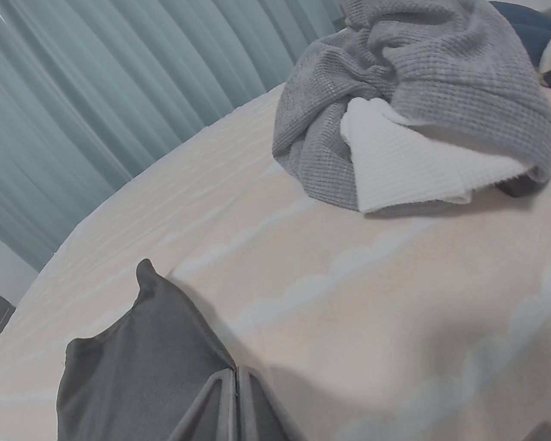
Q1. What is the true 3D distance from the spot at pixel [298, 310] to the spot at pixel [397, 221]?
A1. Between the spot at pixel [298, 310] and the spot at pixel [397, 221], the distance is 7.9 cm.

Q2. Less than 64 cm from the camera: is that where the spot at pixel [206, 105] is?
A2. nope

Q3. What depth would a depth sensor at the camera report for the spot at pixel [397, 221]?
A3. From the viewpoint of this photo, the spot at pixel [397, 221] is 13.1 cm away.

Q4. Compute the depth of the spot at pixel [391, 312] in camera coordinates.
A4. The photo places the spot at pixel [391, 312] at a depth of 9.3 cm.

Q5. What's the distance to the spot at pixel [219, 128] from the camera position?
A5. Along the camera's viewing axis, the spot at pixel [219, 128] is 70.9 cm out.

